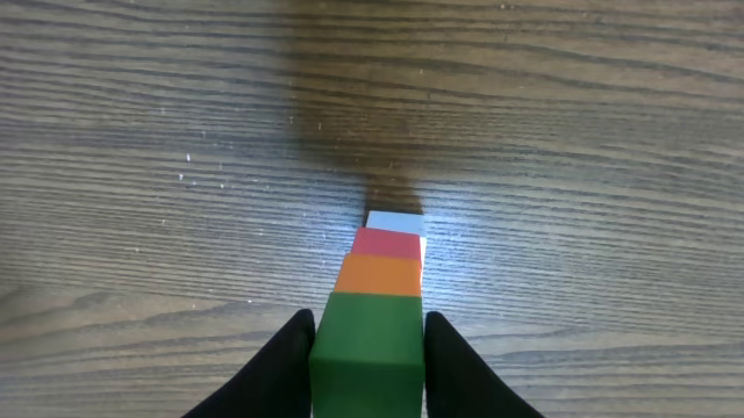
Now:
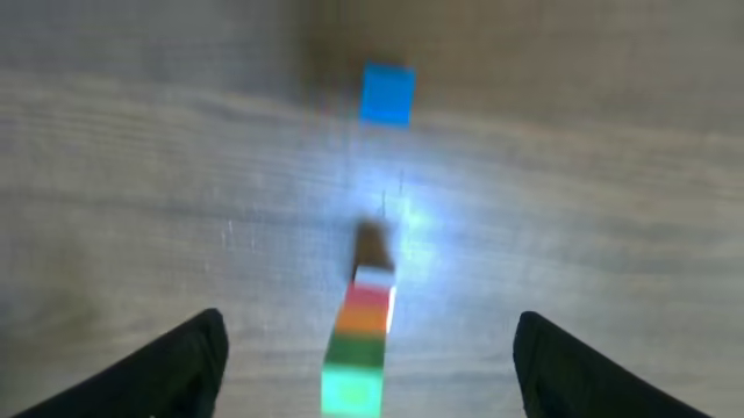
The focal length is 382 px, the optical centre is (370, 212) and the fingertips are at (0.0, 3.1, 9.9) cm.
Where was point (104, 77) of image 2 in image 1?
out of view
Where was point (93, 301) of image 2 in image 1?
[21, 271]
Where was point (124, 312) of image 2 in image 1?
[64, 285]
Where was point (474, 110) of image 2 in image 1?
out of view
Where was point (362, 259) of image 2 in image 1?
[373, 204]
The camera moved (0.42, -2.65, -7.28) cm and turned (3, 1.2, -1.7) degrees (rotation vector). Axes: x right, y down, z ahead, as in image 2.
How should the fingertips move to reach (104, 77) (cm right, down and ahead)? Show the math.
Match in image 1: out of view, so can't triangulate
Estimated depth ≈ 23.0 cm
Right of the camera ≈ -16.2 cm
Down from the camera ≈ -8.3 cm
From the fingertips = (right, down, depth) - fingertips = (-16.2, -8.3, 23.0) - (0.0, 3.1, 9.9) = (-16.2, -11.4, 13.1) cm
Between the fingers? no
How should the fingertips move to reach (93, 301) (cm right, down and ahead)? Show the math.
Match in image 1: (21, 271)
Lens distortion: small
With the camera's turn undone = (21, 271) rotated by (-3, -1.2, 1.7) degrees = (1, 282)
Parallax in x = 1 - 93 = -92 px
Pixels from centre = 1 - 370 = -369 px
Depth = (focal length · move right - pixels from centre · move ahead) / parallax = (382 · 0.42 - (-369) · (-7.28)) / (-92) = (160.44 - 2686.32) / (-92) = -2525.88 / (-92) = 27.5 cm
Right of the camera ≈ -20.1 cm
Down from the camera ≈ 6.4 cm
From the fingertips = (right, down, depth) - fingertips = (-20.1, 6.4, 27.5) - (0.0, 3.1, 9.9) = (-20.1, 3.3, 17.6) cm
Between the fingers? no
